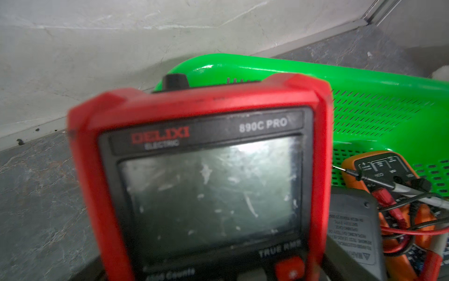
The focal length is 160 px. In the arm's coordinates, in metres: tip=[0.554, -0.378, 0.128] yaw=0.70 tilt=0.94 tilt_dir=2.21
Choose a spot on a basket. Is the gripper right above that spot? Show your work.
Basket: pixel (392, 109)
Spot straight below the gripper: (216, 221)
Gap right in the picture: about 0.217 m
Gap up in the picture: about 0.117 m
Picture right, in the arm's axes = (cos(yaw), sin(yaw)) = (cos(0.70), sin(0.70)) = (0.765, 0.644)
Picture up, in the arm's axes = (-sin(yaw), cos(yaw)) = (-0.644, 0.765)
Move = gap right * picture right + gap up * picture up = 0.217 * (0.765, 0.644) + 0.117 * (-0.644, 0.765) = (0.091, 0.229) m
Target = tip + move = (0.554, -0.378) + (0.091, 0.229) = (0.645, -0.149) m
Length of the move = sqrt(0.091^2 + 0.229^2) = 0.246 m
Lined up (within 0.02 m)? 0.246 >= 0.02, so no
